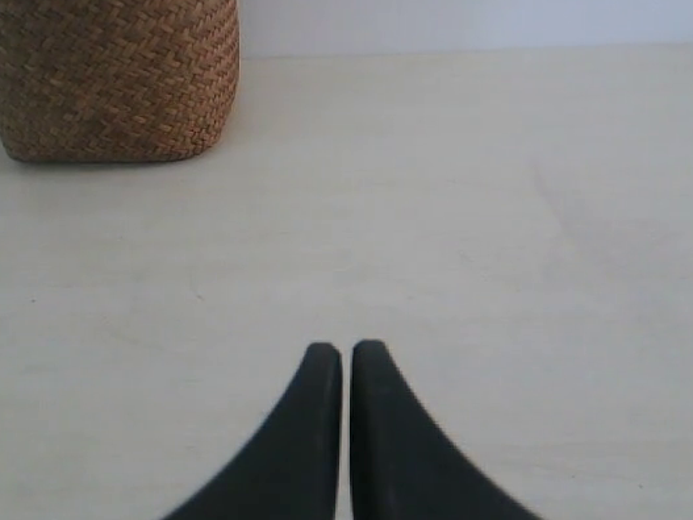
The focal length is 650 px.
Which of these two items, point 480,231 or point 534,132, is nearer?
point 480,231

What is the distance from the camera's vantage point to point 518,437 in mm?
296

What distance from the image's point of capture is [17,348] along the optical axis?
1.162 ft

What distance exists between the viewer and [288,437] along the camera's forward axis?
8.4 cm

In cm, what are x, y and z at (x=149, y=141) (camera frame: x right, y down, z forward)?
(-14.7, -8.9, 48.3)

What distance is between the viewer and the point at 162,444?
30.3 cm

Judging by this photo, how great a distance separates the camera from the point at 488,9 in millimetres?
619

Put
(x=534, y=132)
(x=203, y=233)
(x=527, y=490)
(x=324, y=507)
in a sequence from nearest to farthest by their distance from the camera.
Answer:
(x=324, y=507) < (x=527, y=490) < (x=203, y=233) < (x=534, y=132)

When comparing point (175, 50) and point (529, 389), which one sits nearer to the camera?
point (529, 389)

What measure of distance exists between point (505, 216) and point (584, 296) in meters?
0.084

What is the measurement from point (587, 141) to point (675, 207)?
9.7 cm

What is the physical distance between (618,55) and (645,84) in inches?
2.63

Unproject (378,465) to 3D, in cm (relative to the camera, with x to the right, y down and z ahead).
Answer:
(0.4, 2.4, 7.9)

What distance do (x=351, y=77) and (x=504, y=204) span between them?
0.248 meters

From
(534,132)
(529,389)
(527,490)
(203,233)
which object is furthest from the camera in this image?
(534,132)

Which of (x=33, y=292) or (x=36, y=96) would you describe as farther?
(x=36, y=96)

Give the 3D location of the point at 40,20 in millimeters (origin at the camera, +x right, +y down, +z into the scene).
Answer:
(-197, -154, 413)

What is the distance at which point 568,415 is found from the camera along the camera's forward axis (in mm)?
304

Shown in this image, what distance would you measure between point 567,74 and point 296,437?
0.586 m

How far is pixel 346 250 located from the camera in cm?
40.7

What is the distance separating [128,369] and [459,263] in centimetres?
19.5

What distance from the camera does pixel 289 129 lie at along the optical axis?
1.762 feet

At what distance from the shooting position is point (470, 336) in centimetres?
34.4
